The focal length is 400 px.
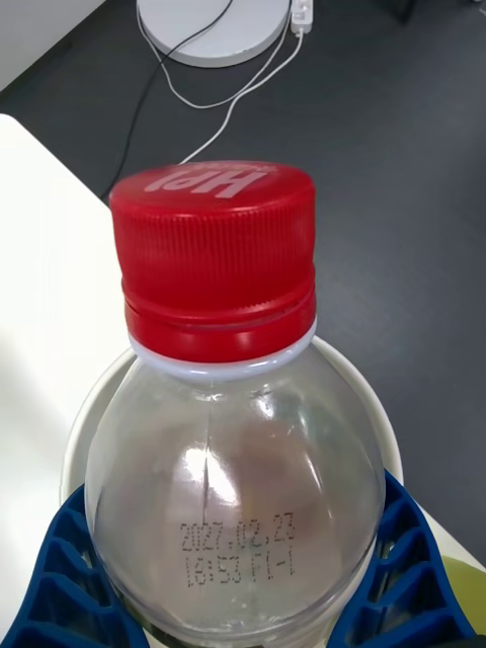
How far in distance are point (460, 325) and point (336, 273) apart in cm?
41.9

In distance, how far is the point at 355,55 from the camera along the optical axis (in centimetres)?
149.5

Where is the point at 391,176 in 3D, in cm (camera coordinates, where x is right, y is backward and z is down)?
(52.8, -137.1, -52.2)

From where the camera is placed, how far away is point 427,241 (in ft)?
4.315

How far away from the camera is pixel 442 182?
1.358 meters

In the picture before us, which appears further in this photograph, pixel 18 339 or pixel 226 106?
pixel 226 106

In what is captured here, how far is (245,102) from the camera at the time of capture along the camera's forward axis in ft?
4.768

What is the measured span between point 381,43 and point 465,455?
59.42 inches

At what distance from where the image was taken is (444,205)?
1.340 metres

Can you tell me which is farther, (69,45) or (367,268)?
(69,45)

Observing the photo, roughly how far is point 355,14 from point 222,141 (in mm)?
777

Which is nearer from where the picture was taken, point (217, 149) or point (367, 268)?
point (367, 268)

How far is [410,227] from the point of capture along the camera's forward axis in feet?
4.358

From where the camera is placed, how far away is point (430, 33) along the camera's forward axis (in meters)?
1.504

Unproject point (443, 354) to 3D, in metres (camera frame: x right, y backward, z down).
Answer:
(0.638, -1.231, 0.086)

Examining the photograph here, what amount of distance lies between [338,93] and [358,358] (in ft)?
3.232

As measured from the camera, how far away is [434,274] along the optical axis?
4.229 ft

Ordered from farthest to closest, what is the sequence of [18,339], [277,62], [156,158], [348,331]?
[277,62]
[156,158]
[348,331]
[18,339]

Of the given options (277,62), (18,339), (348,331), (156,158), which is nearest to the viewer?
(18,339)

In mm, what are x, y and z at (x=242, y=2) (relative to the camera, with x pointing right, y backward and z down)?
(14, -1495, -1236)

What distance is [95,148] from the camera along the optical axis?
1416mm

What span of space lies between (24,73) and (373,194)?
1.388m

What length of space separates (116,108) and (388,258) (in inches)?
43.92
